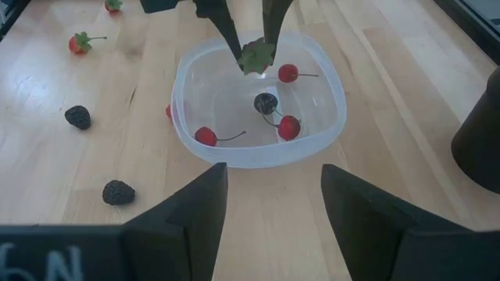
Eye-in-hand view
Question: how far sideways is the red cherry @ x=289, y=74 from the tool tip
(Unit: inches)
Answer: 1.4 inches to the right

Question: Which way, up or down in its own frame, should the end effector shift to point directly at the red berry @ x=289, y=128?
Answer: Down

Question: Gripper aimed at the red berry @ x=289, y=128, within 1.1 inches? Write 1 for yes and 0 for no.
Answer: 0

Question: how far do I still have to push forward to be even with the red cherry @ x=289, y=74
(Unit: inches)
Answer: Approximately 8.7 inches

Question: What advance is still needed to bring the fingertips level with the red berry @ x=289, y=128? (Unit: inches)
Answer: Approximately 6.1 inches

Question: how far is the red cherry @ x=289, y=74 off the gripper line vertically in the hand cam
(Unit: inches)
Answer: 0.9 inches up

